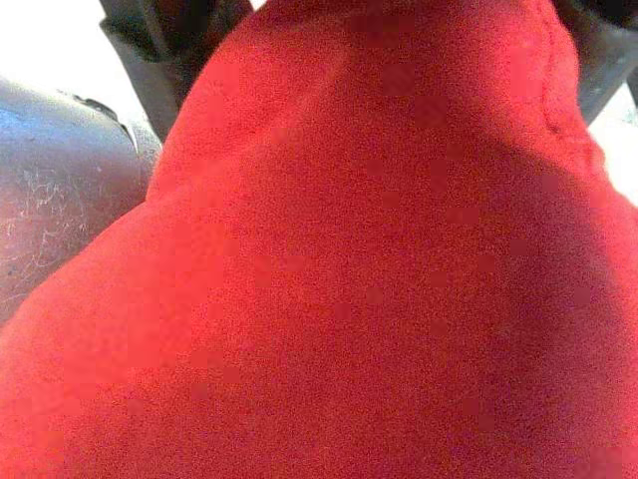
Operator: Would the spot at pixel column 164, row 51 be more than 2.5 cm from the camera in this shot? Write 1 for yes and 0 for no.
Robot: 1
Operator: Give me the direct distance from the spot at pixel column 126, row 56 to the spot at pixel column 52, row 182.
Robot: I get 6.4 cm.
Operator: The spot at pixel column 52, row 182: how much farther than the spot at pixel column 611, row 81?
Robot: Just about 4.0 cm.
Operator: distance from camera to the spot at pixel column 595, row 83?
Robot: 6.0 cm or so.
Operator: Range to the spot at pixel column 619, row 45?
Robot: Close to 6.1 cm.
Operator: In the actual world, the spot at pixel column 619, row 45 is how far from the spot at pixel column 611, row 81?
Robot: 0.5 cm
Operator: I want to know how far the spot at pixel column 126, row 52 is from the camera.
Robot: The depth is 5.6 cm.
